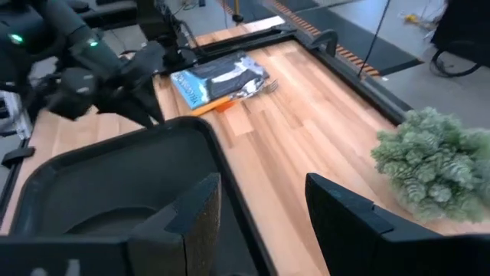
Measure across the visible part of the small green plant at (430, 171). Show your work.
Physical span ≈ 14.8 cm
Opposite edges: (430, 108), (430, 219)
Span in the image = 219 − 108 = 111 px
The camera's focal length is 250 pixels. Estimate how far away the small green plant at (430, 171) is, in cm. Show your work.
Depth = focal length × physical span ÷ span in the image = 250 × 14.8 ÷ 111 = 33.3 cm
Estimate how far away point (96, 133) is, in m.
0.55
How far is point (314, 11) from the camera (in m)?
2.94
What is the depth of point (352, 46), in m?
2.33
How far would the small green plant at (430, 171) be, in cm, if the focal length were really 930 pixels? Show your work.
Depth = focal length × physical span ÷ span in the image = 930 × 14.8 ÷ 111 = 124.0 cm
